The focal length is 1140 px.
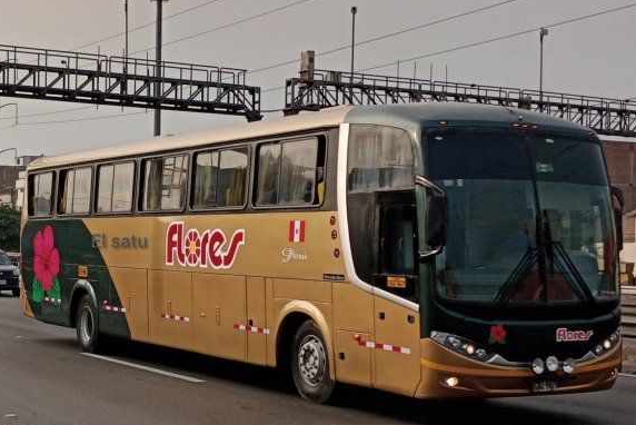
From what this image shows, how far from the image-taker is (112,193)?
18249 millimetres

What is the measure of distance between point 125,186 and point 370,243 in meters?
7.19

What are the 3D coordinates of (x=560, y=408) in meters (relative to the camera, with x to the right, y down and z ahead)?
(2.66, 2.15, 12.44)

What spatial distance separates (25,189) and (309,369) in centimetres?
1077

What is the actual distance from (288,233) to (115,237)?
18.5ft

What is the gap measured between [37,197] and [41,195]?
29cm

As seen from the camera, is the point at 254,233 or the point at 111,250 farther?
the point at 111,250

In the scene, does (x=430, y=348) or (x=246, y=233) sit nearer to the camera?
(x=430, y=348)

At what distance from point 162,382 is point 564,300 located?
19.4 ft

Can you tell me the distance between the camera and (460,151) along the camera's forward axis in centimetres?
1100

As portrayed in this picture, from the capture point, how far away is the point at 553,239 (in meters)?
10.9

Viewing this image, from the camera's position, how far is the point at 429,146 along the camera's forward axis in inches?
431

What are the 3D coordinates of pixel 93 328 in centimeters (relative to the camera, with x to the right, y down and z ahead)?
(-365, 189, 1857)

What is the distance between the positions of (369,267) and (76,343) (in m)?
10.5

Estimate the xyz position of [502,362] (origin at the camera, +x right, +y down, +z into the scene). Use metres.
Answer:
(1.69, 1.37, 10.44)

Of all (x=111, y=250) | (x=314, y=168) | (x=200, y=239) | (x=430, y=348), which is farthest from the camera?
(x=111, y=250)

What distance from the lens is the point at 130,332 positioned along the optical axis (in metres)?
17.4

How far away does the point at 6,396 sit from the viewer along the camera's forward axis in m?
13.0

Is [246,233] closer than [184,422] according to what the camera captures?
No

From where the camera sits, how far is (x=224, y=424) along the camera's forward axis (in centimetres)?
1105

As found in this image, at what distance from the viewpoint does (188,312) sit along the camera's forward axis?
15.6 m

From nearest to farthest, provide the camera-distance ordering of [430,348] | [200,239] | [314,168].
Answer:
1. [430,348]
2. [314,168]
3. [200,239]

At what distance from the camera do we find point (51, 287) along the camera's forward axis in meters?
20.4
